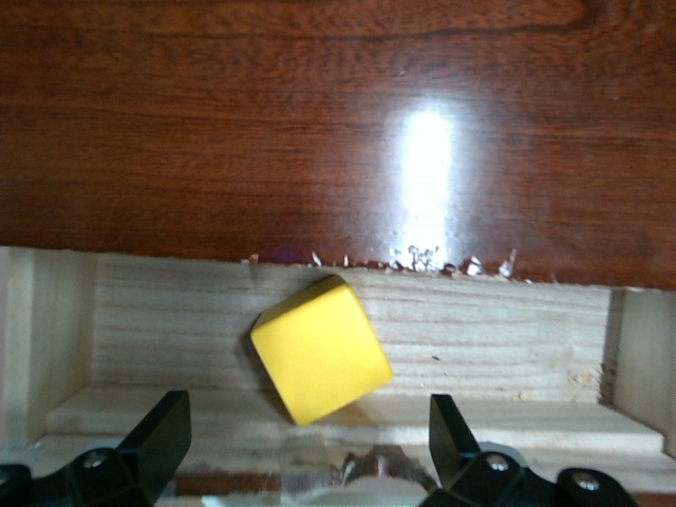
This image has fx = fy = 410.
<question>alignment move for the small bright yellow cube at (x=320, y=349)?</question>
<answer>Right: 2 millimeters / up: 16 millimeters.</answer>
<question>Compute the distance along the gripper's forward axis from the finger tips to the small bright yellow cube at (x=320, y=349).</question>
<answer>19 millimeters.</answer>
